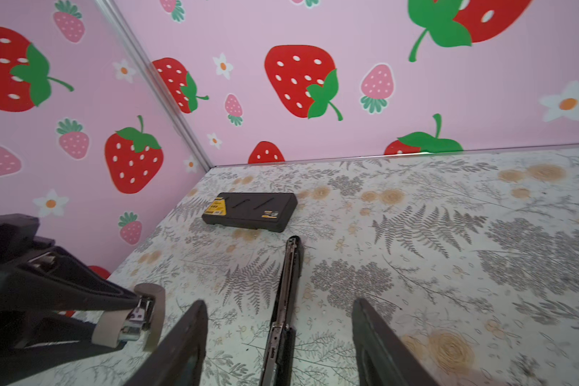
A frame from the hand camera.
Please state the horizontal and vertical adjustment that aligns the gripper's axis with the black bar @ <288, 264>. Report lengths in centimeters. You'd move 1.7 cm right and 21.1 cm down.
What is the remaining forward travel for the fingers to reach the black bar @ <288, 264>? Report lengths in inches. About 9.0 in.
